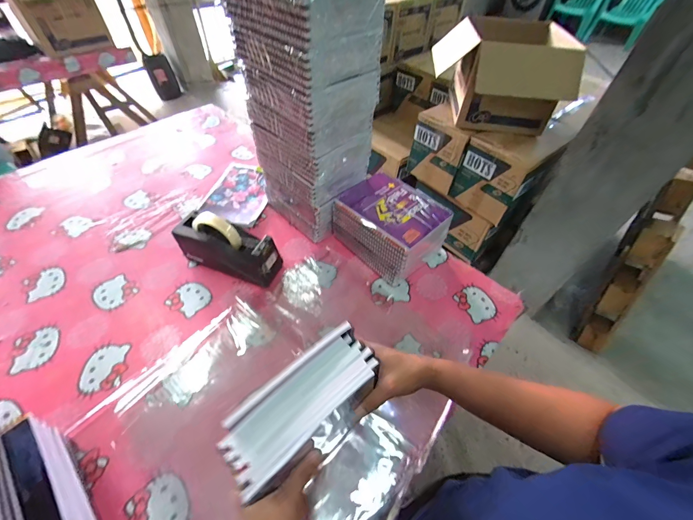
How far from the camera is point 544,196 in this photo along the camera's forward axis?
1.173 m

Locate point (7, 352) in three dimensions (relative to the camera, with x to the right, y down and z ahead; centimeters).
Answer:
(-59.0, 16.1, 52.7)

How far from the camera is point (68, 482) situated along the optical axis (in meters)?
0.354

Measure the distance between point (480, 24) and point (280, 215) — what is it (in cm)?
171.2

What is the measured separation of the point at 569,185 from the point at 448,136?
48.8 cm

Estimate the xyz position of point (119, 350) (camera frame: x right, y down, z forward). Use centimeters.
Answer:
(-40.1, 16.1, 53.5)

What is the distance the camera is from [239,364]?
20.92 inches

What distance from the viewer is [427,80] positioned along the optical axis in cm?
171.0

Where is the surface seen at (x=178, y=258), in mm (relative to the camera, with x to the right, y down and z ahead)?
(-372, -2, 670)

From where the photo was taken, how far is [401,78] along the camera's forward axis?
181.5 centimetres

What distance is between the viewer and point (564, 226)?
1.257 m

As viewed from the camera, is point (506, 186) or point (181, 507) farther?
point (506, 186)

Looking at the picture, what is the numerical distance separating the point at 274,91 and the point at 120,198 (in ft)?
1.856

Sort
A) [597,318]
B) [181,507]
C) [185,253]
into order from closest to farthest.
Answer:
1. [181,507]
2. [185,253]
3. [597,318]

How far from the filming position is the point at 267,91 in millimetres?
514

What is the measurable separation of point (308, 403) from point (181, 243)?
481 millimetres

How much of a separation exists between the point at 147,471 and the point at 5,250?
621 millimetres

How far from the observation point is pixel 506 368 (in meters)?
1.390

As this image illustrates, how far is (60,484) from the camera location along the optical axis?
1.120ft

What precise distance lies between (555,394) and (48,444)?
59.8 centimetres

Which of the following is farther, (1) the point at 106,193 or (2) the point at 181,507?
(1) the point at 106,193

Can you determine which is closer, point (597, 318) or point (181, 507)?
point (181, 507)

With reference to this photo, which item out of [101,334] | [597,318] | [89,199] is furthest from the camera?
[597,318]
